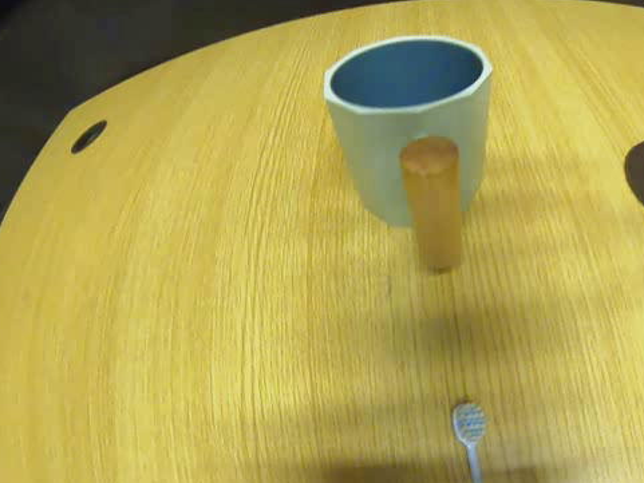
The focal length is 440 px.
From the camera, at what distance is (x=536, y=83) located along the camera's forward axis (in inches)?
12.02

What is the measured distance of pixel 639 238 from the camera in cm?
20.6

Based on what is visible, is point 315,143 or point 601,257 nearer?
point 601,257

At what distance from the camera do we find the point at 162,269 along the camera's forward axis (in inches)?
12.19

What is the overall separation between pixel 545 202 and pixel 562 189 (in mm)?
18

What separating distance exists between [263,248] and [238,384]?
0.325ft

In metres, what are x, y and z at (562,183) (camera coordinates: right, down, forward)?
(0.148, -0.048, 0.243)

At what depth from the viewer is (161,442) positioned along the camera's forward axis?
240mm

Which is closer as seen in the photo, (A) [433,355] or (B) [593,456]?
(B) [593,456]

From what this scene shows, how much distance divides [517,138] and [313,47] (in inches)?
10.51

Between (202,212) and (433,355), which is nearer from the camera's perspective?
(433,355)

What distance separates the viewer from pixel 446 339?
21.5 cm

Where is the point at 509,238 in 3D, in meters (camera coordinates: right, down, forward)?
(0.108, -0.004, 0.233)

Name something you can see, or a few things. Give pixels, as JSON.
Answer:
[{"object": "grey-blue cup", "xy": [407, 125]}]

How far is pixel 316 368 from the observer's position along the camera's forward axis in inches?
9.16

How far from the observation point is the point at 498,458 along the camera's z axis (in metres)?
0.170

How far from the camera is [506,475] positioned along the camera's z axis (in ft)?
0.538

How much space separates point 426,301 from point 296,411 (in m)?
0.101
